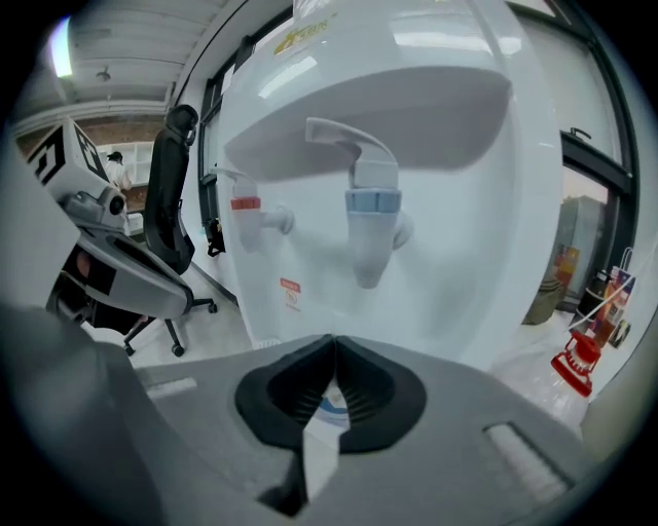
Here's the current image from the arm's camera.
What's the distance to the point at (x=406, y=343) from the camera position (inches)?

~4.7 inches

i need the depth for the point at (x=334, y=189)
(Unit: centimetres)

~12.5 centimetres

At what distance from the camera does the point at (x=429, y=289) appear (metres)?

~0.099 metres

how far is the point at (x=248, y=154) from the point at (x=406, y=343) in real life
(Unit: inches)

~9.8 inches

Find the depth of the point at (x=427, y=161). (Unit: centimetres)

~7.9 centimetres

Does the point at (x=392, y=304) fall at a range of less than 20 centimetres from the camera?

yes

